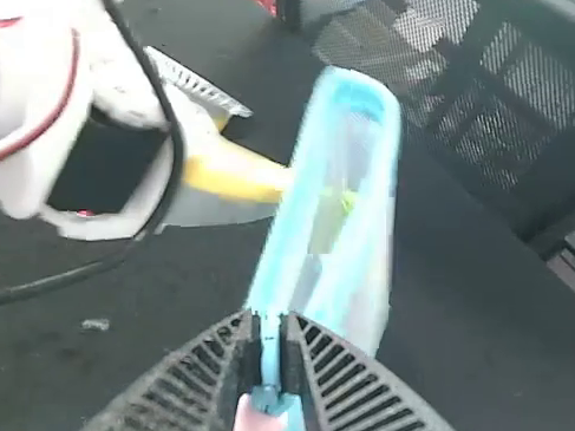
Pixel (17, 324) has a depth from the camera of 0.32 m.
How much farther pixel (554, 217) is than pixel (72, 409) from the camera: 0.20 m.
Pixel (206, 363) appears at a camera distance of 0.11 m.
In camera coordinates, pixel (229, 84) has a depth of 0.51 m.
